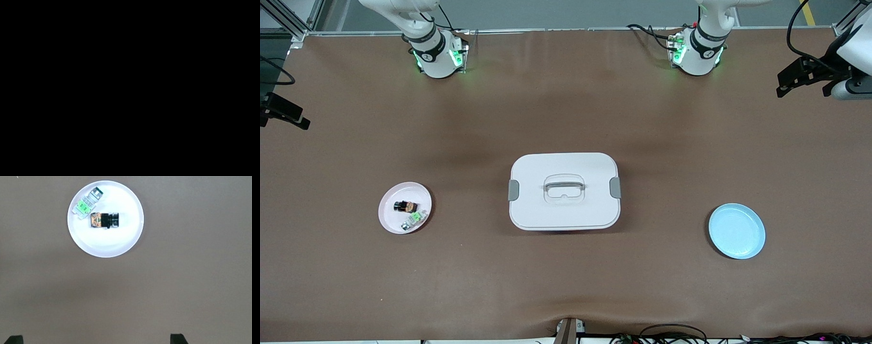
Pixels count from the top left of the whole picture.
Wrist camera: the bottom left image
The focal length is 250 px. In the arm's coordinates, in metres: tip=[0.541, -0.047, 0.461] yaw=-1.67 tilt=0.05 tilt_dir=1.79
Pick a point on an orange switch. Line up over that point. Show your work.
Orange switch: at (105, 220)
Spot straight below the gripper: (116, 248)
Error right in the image ≈ -0.026 m
Error up in the image ≈ 0.068 m
Image right, in the arm's axes = (cos(yaw), sin(yaw)) = (cos(-1.67), sin(-1.67)) = (-0.099, -0.995)
Image up, in the arm's axes = (-sin(yaw), cos(yaw)) = (0.995, -0.099)
Move = error right × image right + error up × image up = -0.026 × (-0.099, -0.995) + 0.068 × (0.995, -0.099) = (0.070, 0.019) m
New position = tip + move = (0.541, -0.047) + (0.070, 0.019) = (0.611, -0.028) m
Distance to move = √(0.070² + 0.019²) = 0.073 m
Lined up to begin with (within 0.02 m)? 0.073 ≥ 0.02, so no
